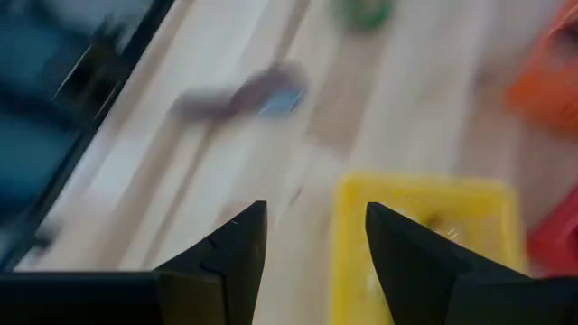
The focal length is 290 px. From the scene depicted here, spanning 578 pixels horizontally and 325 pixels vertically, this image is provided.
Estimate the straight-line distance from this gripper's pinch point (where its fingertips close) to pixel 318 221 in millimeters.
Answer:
133

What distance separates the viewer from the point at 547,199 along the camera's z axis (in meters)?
0.24

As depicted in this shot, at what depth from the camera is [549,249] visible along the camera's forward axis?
0.20 m

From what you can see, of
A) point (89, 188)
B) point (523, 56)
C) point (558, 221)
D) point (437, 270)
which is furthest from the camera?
point (523, 56)

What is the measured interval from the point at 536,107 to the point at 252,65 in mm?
258

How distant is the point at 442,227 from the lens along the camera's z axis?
22.9cm

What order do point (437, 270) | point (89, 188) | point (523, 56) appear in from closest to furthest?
1. point (437, 270)
2. point (89, 188)
3. point (523, 56)

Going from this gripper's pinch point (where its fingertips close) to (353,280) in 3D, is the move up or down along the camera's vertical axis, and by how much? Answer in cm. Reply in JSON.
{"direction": "down", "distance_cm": 7.0}

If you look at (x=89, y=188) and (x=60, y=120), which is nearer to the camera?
(x=89, y=188)

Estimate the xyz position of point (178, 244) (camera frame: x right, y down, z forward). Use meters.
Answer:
(-0.090, 0.065, 0.237)

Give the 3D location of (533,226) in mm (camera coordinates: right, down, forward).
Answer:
(196, 50, 233)

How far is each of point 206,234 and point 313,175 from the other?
0.331 ft

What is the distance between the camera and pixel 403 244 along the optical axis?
7.6 centimetres

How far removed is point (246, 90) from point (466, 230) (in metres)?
0.21

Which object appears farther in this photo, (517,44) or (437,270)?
(517,44)

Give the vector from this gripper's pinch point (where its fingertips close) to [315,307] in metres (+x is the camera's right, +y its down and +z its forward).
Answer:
(0.009, 0.089, 0.111)

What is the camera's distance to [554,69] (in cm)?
21.0

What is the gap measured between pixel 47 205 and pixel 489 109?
0.40 meters

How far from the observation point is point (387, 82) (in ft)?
0.91

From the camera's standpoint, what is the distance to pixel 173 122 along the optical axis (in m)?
0.27

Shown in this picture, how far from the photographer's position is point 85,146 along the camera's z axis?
265 mm

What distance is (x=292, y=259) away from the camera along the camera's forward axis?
23.0cm

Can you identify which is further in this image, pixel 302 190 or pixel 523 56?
pixel 523 56

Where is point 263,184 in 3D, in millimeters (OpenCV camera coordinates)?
(-22, 17, 250)

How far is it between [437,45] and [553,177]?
0.15m

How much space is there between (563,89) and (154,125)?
1.097 feet

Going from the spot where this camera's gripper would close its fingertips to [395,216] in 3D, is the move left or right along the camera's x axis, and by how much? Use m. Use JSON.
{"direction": "right", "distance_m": 0.022}
